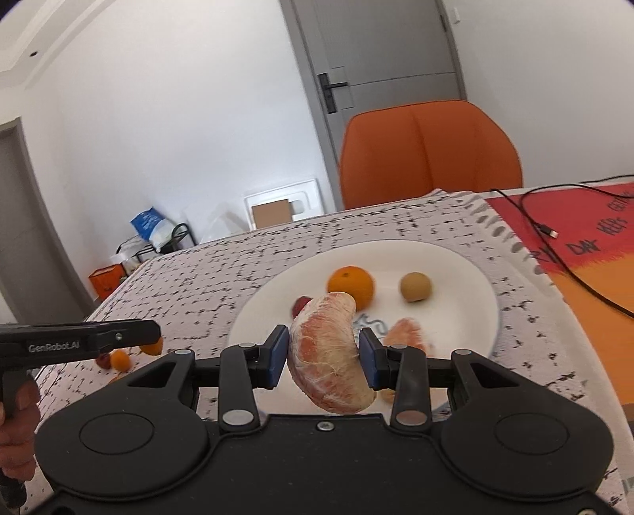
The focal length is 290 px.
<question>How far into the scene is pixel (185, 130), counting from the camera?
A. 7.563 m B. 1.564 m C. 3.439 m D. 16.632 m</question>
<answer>B.</answer>
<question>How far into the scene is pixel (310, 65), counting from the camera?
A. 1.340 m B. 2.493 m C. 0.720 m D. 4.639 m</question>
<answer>A.</answer>
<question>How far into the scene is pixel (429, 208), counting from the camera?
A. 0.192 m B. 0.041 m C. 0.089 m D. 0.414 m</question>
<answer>D.</answer>
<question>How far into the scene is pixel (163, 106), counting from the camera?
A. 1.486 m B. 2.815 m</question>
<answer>A.</answer>
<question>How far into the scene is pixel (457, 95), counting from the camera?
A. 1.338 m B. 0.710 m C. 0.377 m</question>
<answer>A.</answer>
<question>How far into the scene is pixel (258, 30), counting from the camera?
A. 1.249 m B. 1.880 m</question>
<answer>A.</answer>
